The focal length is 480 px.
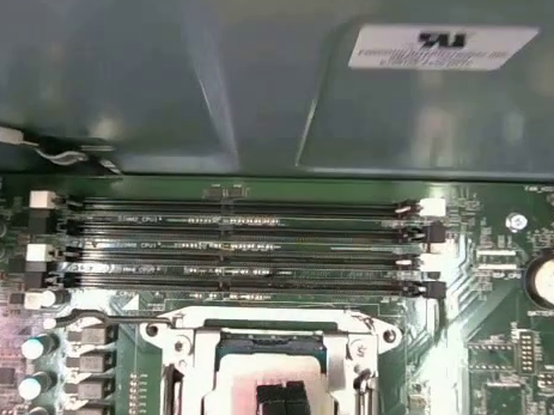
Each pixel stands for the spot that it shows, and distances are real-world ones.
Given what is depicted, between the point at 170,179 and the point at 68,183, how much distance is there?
43mm

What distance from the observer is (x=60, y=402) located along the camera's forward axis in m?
0.181

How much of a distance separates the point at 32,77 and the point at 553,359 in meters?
0.206

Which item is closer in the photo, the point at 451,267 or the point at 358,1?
the point at 358,1

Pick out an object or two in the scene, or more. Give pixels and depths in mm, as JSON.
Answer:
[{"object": "motherboard", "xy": [498, 400], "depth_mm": 187}, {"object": "cpu cover", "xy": [189, 374], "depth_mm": 179}]

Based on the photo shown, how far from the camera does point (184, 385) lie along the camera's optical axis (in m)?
0.179

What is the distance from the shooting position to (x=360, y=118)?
130mm

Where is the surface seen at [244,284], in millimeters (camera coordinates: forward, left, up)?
(189, 13, -31)

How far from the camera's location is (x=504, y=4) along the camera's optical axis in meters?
0.073

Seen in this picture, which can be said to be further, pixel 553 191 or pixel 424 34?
pixel 553 191

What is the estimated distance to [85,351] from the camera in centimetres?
18.3

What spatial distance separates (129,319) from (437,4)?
6.25 inches

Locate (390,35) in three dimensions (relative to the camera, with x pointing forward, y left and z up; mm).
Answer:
(84, -20, 30)

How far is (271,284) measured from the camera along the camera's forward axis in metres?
0.189

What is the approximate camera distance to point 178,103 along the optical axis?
0.121 meters

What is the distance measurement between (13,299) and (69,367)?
0.036 metres

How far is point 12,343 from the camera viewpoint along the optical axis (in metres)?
0.184
